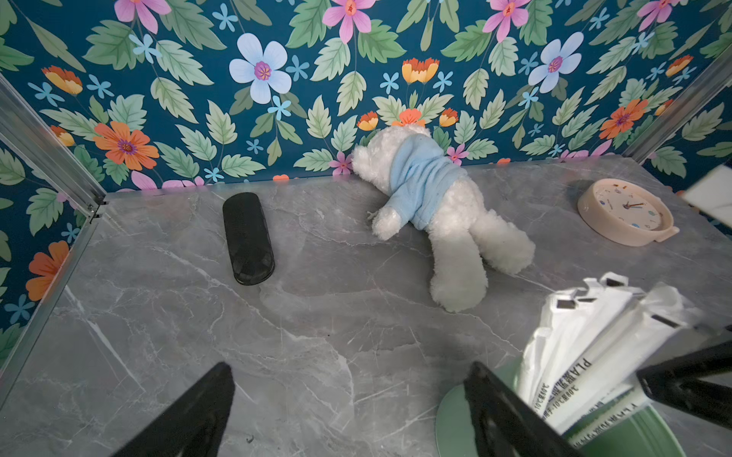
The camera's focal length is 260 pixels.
The left/right gap between the gripper fingers and the white plush bear at (469,232) measures 7.0 inches right.
The approach depth from the fingertips to the white plush bear at (469,232) is about 11.4 inches.
